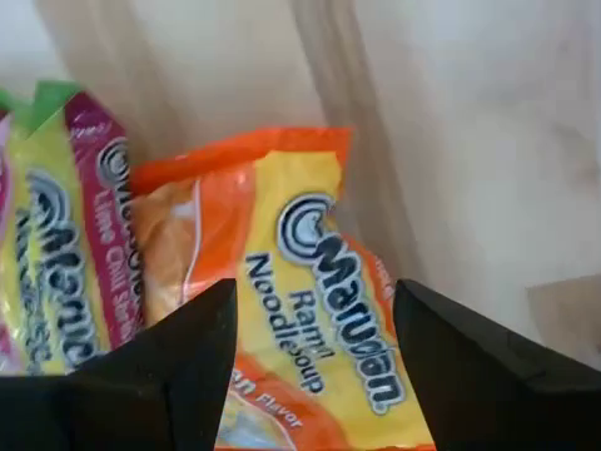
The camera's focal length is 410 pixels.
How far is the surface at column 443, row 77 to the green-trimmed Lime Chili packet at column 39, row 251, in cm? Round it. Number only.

14

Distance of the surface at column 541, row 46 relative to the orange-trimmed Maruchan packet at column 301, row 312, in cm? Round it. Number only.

11

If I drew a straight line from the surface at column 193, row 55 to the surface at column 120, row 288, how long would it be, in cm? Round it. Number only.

9

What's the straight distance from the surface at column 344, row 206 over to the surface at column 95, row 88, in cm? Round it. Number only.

11

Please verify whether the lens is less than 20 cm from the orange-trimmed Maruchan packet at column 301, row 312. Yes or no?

yes

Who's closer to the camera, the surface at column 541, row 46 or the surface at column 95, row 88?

surface at column 541, row 46

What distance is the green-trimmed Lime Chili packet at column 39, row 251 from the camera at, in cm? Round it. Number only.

12

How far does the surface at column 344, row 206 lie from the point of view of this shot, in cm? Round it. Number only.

16

